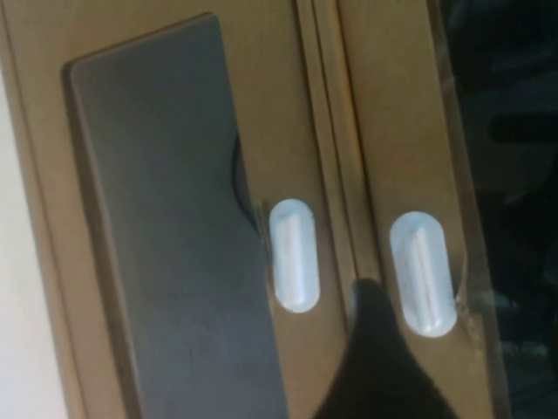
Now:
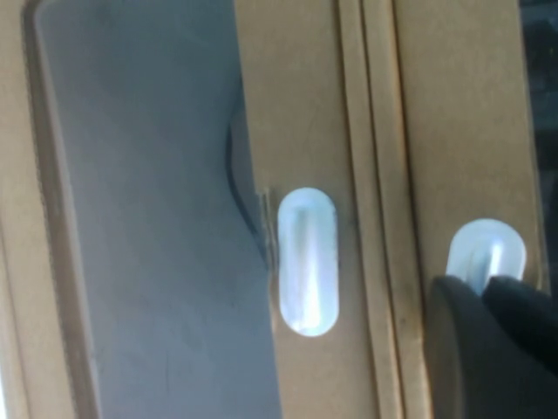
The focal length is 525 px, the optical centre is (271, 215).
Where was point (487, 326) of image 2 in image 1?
on the gripper
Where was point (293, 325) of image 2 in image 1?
[285, 304]
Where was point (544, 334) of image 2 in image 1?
on the gripper
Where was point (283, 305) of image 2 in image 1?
[277, 290]
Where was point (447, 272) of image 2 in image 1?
[395, 257]
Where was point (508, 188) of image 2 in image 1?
[435, 192]
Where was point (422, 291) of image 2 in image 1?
[379, 272]
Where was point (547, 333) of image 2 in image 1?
on the gripper
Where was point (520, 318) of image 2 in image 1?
on the gripper
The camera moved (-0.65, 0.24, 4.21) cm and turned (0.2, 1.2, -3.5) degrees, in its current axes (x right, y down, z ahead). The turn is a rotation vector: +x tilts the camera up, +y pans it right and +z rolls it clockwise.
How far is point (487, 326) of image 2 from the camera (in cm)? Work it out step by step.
Same point in image 1: it moves with the camera, so can't triangulate
Estimated depth ~ 7.3 cm
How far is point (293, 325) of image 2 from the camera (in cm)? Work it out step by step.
Same point in image 1: (285, 304)
Lens distortion: small
Without the rotation = (285, 304) rotated by (-0.2, -1.2, 3.5) degrees = (268, 306)
Disparity in x = 268 - 293 = -25 px
Pixels from centre = 268 - 271 = -3 px
Depth = (focal length * move right - pixels from centre * move ahead) / disparity = (525 * (-0.65) - (-3) * 4.21) / (-25) = (-341.25 - (-12.63)) / (-25) = -328.62 / (-25) = 13.1 cm
